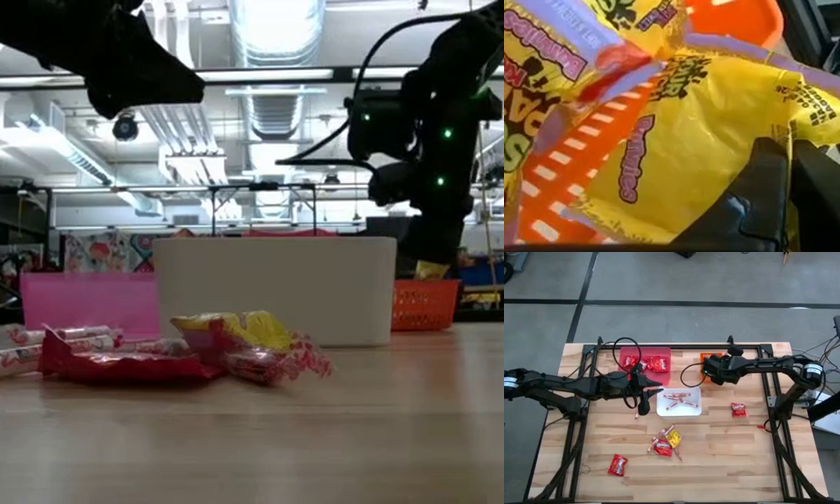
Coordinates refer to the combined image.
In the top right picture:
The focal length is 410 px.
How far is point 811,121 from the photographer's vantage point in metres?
0.101

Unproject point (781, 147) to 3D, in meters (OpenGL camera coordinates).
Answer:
(0.027, -0.005, -0.097)

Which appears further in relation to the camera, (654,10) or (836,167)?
(654,10)

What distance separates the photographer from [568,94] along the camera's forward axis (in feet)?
0.397

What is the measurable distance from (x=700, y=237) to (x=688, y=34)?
11.6 centimetres

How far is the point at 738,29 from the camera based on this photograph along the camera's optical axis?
0.543 feet

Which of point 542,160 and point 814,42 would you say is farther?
point 814,42

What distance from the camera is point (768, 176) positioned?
0.263ft

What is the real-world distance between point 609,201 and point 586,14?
0.053 meters

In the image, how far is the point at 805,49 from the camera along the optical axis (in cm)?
23.6

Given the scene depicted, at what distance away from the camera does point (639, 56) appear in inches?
5.17

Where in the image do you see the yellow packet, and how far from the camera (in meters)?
[720, 131], 0.111 meters

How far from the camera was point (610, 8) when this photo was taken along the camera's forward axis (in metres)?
0.150

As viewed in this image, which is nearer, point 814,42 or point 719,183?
point 719,183

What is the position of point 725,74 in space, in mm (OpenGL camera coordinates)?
(15, 15, -115)

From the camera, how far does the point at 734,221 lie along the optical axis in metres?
0.064

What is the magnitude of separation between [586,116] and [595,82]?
0.015 m

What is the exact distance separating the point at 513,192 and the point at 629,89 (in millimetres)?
42
